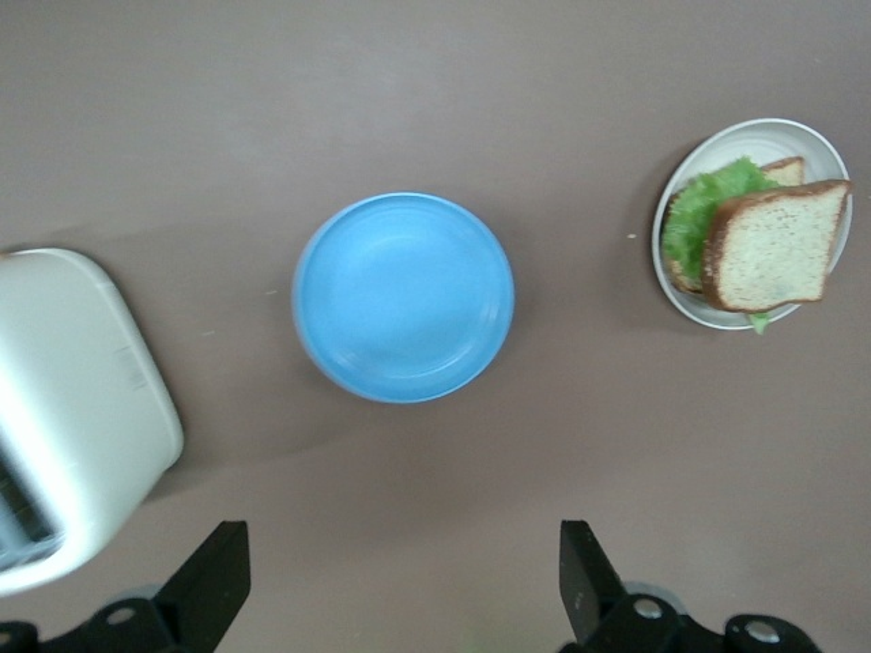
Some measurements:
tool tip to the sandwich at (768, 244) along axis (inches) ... 12.1
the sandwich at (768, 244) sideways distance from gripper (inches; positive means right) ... +11.7
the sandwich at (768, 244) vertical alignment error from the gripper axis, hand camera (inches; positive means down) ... -4.5
